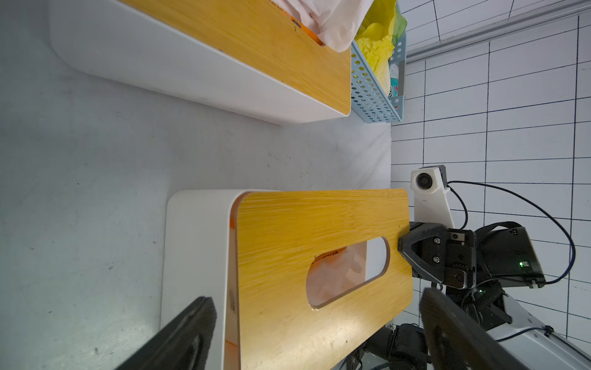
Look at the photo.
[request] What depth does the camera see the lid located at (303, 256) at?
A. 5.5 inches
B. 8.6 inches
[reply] A
